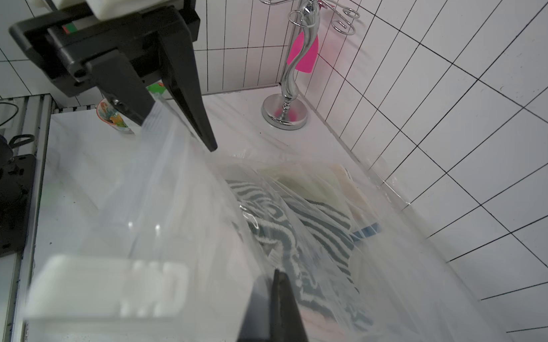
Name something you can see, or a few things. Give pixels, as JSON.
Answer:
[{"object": "white slider clip", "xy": [109, 285]}]

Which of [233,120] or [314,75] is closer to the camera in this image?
[233,120]

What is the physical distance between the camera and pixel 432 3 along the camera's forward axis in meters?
0.432

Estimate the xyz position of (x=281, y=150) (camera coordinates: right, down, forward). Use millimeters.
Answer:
(21, -56, 630)

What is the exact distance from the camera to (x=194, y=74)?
6.16 inches

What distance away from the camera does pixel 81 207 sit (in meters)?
0.416

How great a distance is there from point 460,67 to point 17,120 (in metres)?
0.933

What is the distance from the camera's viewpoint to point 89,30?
12.3cm

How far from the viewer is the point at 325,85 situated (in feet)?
2.379

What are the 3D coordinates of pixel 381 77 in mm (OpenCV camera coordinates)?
(270, -220, 556)

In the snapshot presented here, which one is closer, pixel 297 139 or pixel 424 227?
pixel 424 227

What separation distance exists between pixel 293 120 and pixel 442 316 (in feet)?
1.802

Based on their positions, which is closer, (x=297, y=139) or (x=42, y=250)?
(x=42, y=250)

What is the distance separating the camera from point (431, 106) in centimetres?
47.4

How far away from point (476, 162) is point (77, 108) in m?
0.910

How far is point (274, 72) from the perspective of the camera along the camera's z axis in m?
0.840

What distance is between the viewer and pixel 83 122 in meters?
0.527

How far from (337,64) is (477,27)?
0.327 meters
